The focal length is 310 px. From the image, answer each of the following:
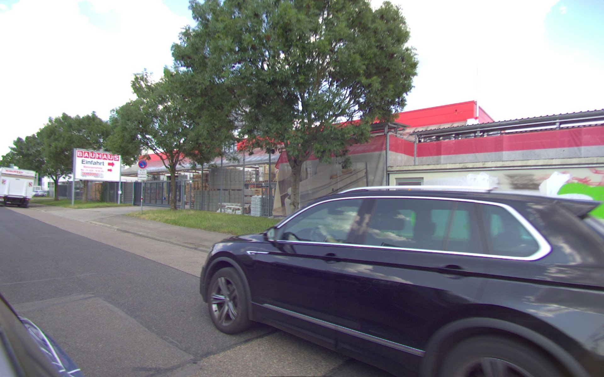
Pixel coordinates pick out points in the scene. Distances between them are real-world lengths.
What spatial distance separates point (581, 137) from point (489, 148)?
3.00 m

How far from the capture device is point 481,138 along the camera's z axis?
1400 centimetres

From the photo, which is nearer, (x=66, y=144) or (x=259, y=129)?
(x=259, y=129)

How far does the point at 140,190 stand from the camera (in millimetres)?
32203

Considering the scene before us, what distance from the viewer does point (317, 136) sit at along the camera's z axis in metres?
11.0

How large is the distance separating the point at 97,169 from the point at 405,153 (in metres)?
30.7

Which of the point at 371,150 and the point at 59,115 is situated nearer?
the point at 371,150

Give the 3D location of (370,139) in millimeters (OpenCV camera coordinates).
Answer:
(2472, -1567, 10602)

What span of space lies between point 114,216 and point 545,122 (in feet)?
74.9

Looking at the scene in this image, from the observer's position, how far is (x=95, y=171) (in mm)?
31932

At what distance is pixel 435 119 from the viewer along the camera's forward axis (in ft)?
87.2

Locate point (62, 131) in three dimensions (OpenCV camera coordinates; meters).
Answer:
(-24.13, -5.58, 32.19)

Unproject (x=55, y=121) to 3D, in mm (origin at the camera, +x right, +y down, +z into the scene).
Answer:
(-24969, -6602, 32459)

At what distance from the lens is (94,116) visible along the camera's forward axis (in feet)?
110

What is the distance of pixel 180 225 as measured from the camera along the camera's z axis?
48.7 feet

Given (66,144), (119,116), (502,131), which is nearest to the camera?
(502,131)

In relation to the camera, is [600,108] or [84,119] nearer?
[600,108]

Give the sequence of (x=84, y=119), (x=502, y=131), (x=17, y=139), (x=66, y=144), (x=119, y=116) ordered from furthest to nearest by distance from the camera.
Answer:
(x=17, y=139), (x=84, y=119), (x=66, y=144), (x=119, y=116), (x=502, y=131)

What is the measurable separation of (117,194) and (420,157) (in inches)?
1314

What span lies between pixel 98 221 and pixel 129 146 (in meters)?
4.51

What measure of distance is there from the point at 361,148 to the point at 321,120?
5376mm

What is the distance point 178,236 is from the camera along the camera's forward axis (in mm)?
11753

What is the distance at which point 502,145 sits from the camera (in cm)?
1341
